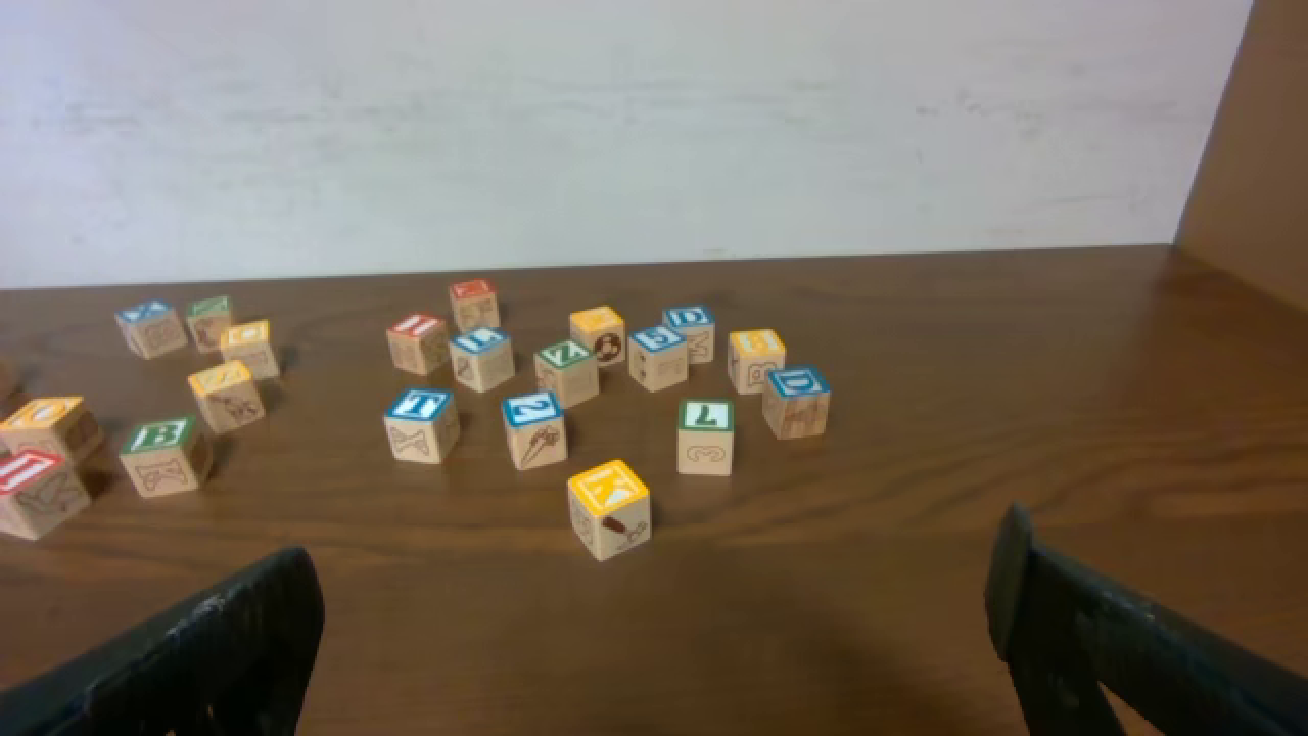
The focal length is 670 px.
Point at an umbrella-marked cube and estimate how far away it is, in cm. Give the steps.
Position in the image: (43, 493)
Opposite edges: (45, 454), (45, 532)
Apparent span = 532 - 454 = 78 px
Actual span ≈ 3.9 cm
Depth = focal length × actual span / apparent span = 670 × 3.9 / 78 = 33.5 cm
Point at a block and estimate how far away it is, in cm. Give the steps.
Position in the image: (605, 491)
Opposite edges: (593, 468), (627, 549)
Apparent span = √((627 - 593)² + (549 - 468)²) = 88 px
Actual span ≈ 4.1 cm
Depth = focal length × actual span / apparent span = 670 × 4.1 / 88 = 31.2 cm
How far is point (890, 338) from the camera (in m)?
0.493
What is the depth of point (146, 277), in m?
0.594
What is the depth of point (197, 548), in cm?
32.3
